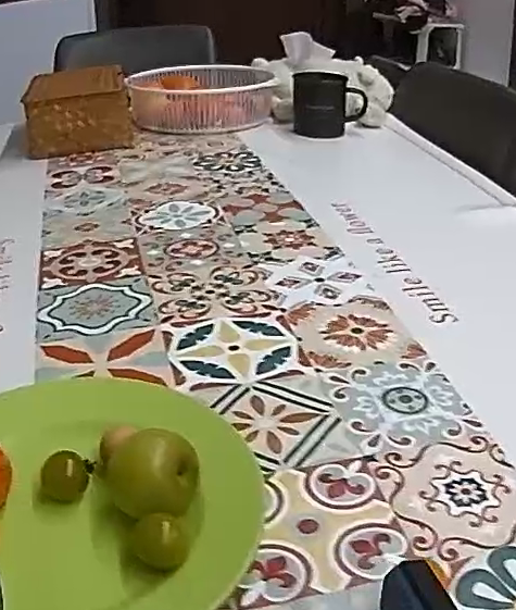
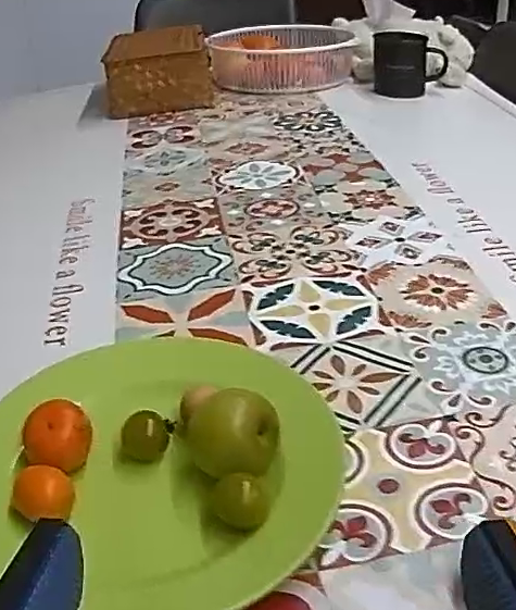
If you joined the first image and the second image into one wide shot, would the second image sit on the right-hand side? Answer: No
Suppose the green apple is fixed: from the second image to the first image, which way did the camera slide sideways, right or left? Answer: Right
